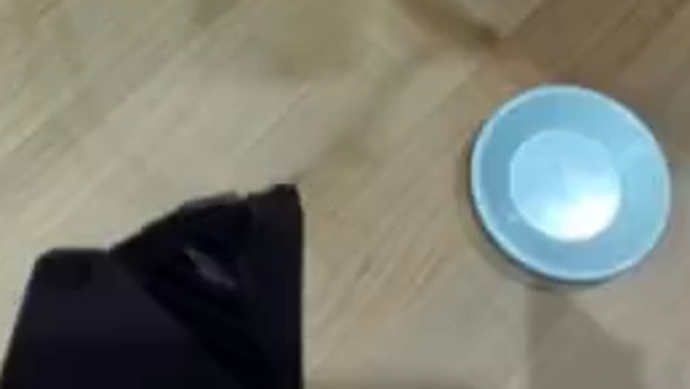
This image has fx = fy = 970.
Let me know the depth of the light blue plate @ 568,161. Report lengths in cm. Roughly 38.9 cm
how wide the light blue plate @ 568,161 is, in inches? Roughly 3.1 in
